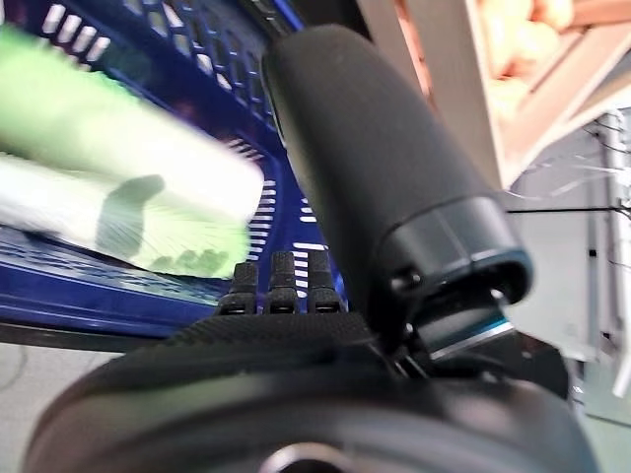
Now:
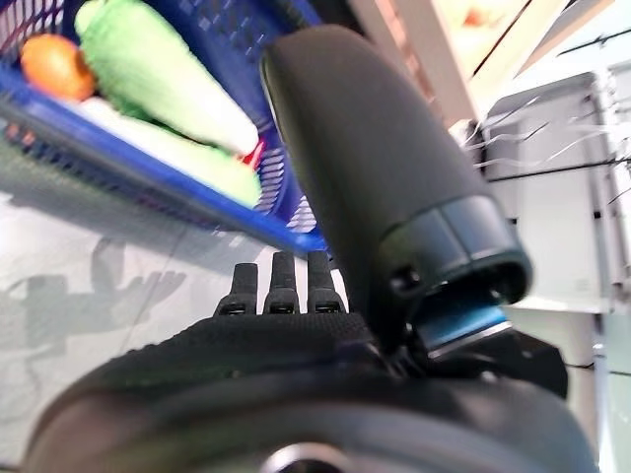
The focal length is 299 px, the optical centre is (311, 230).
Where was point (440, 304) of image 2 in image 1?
on the gripper
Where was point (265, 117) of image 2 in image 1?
[256, 151]
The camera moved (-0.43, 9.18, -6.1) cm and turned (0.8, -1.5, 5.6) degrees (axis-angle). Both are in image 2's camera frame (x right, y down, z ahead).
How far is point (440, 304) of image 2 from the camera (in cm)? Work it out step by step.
In image 1: it moves with the camera, so can't triangulate
Estimated depth ≈ 6.2 cm
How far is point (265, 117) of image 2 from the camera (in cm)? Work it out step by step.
In image 1: (256, 151)
Lens distortion: small
With the camera's turn undone = (256, 151) rotated by (-0.8, 1.5, -5.6) degrees = (257, 161)
Parallax in y = 161 − 117 = 44 px
Pixels from centre = 161 − 230 = -69 px
Depth = (focal length × move down − pixels from centre × move ahead) ÷ parallax = (299 × 9.18 − (-69) × (-6.1)) ÷ 44 = (2744.82 − 420.9) ÷ 44 = 2323.92 ÷ 44 = 52.8 cm
